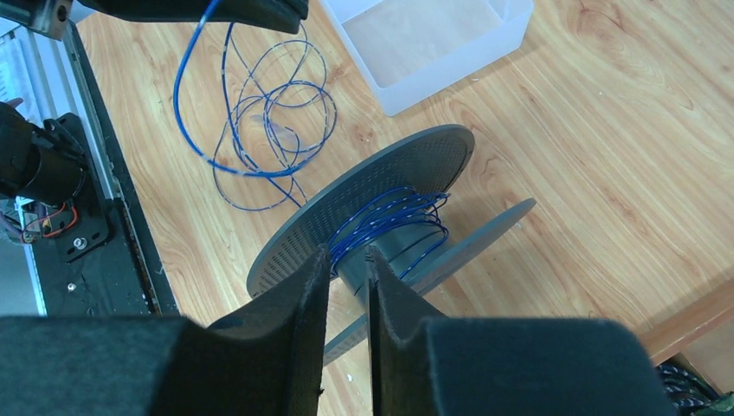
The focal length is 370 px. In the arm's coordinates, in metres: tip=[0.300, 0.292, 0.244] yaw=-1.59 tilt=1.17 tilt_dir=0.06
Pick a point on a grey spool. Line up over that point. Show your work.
Grey spool: at (421, 164)
Going straight down, the gripper lands at: (396, 292)
Error right in the picture: about 0.031 m
Error up in the picture: about 0.068 m
Picture right, in the arm's axes = (cos(yaw), sin(yaw)) = (cos(-1.59), sin(-1.59)) = (-0.019, -1.000)
Picture up, in the arm's axes = (-sin(yaw), cos(yaw)) = (1.000, -0.019)
Move = error right * picture right + error up * picture up = 0.031 * (-0.019, -1.000) + 0.068 * (1.000, -0.019) = (0.067, -0.032) m
Target = tip + move = (0.300, 0.292) + (0.067, -0.032) = (0.367, 0.260) m
Length of the move = sqrt(0.067^2 + (-0.032)^2) = 0.074 m
Already lined up (within 0.02 m)? 0.074 >= 0.02, so no
